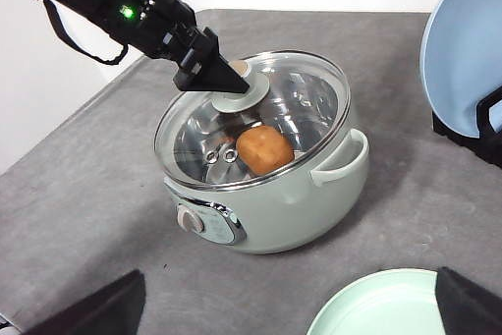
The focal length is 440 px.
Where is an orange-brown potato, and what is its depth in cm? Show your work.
Pixel: (264, 148)
Edges: (241, 159), (285, 137)
Size in the image = sqrt((285 - 241)^2 + (159 - 137)^2) = 49 px
Physical size ≈ 6.2 cm
Depth = focal length * physical size / size in the image = 440 * 6.2 / 49 = 55.7 cm
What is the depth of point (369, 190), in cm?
57.0
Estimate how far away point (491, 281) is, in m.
0.445
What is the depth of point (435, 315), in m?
0.432
